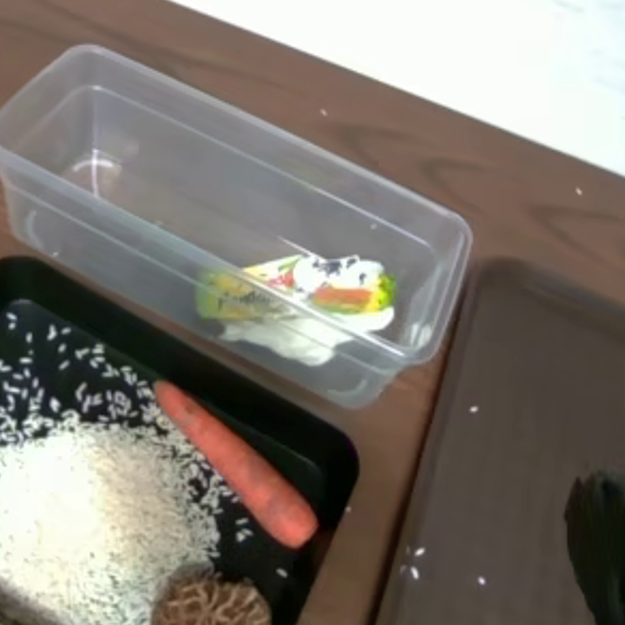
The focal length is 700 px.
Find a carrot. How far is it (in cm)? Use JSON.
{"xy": [268, 495], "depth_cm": 41.1}
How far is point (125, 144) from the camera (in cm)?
55.5
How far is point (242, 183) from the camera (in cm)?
53.1
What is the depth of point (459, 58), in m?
0.670
